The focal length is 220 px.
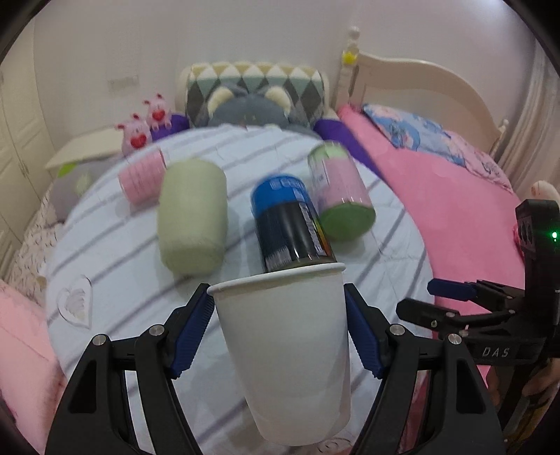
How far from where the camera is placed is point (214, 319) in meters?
0.18

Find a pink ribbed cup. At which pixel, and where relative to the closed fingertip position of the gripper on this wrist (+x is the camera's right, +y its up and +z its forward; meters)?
(141,178), offset (-0.171, 0.100, 0.103)

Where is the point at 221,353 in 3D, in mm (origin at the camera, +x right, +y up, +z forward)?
(-46, -105, 158)

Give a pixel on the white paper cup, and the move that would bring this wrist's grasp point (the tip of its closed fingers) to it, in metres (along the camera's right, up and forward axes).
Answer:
[285,354], offset (0.004, -0.016, -0.052)

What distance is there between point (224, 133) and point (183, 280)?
0.33 meters

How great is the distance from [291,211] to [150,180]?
188mm

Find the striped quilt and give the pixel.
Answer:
[116,273]

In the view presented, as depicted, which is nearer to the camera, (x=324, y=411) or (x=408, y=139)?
(x=324, y=411)

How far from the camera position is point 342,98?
991 mm

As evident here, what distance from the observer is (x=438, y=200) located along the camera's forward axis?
0.60 metres

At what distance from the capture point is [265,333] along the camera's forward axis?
3.14 inches

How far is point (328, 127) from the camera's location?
0.83 metres

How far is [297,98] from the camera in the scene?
859mm

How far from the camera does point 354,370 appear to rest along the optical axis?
151mm

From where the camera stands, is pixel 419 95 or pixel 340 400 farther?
pixel 419 95

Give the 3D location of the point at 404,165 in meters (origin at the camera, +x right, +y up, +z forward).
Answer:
(0.500, 0.250, 0.702)

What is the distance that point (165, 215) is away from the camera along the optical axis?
0.18 metres

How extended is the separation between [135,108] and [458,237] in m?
1.71

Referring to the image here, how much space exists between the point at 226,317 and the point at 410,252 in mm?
253
